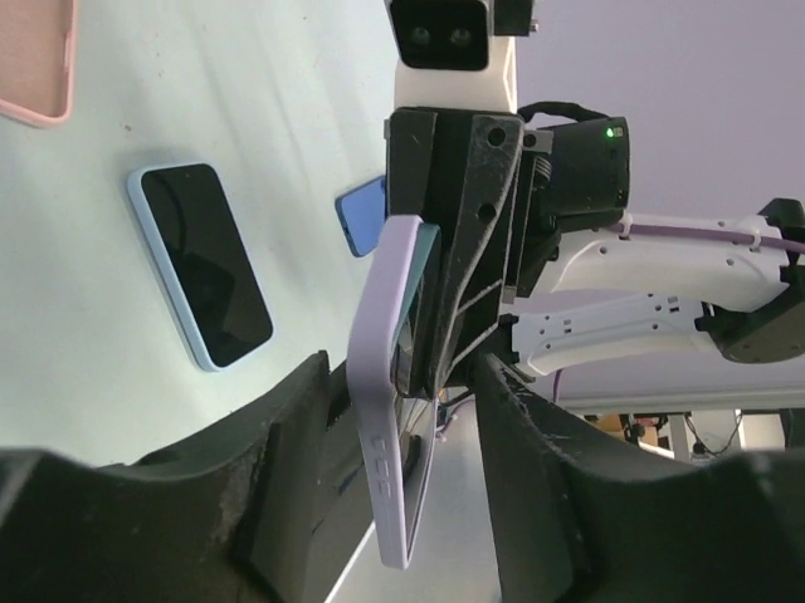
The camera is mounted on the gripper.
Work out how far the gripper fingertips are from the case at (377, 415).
1.8 centimetres
